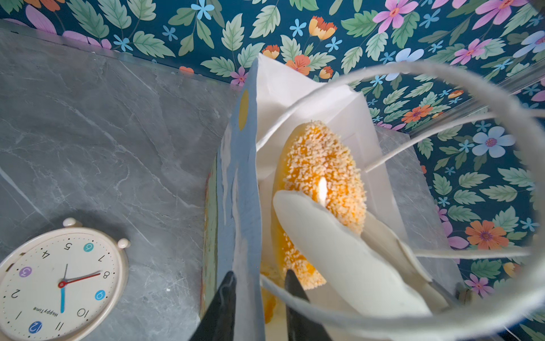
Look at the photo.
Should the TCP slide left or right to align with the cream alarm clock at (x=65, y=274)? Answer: Left
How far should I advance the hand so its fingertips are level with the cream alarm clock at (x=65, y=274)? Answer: 97 millimetres
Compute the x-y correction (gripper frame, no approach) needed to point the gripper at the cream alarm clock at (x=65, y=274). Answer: 239 millimetres to the left / 121 millimetres down
